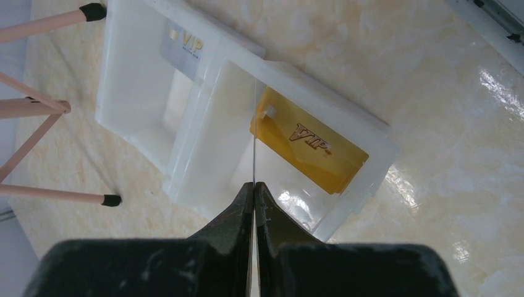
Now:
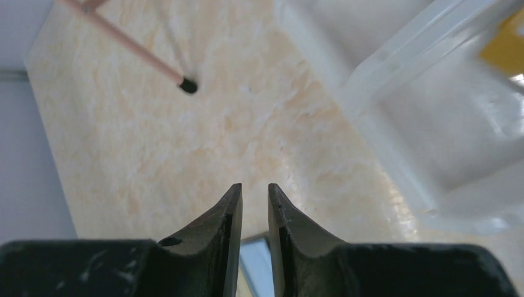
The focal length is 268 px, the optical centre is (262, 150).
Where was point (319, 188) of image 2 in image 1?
hidden
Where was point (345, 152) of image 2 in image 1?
hidden
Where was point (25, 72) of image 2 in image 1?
[11, 211]
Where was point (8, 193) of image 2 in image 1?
out of view
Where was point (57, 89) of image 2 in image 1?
[35, 219]
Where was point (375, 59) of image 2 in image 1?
[166, 182]
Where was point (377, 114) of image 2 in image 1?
[211, 205]
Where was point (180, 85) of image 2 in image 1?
[103, 204]
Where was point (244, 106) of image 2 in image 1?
[153, 206]
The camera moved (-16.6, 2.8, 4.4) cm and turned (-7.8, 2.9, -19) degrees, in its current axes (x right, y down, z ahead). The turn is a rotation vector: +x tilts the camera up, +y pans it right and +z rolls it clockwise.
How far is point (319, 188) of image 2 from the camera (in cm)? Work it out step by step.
Same point in image 1: hidden, so can't triangulate
Depth: about 30.2 cm
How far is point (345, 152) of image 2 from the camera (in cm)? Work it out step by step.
Same point in image 1: hidden, so can't triangulate
Depth: about 27.9 cm
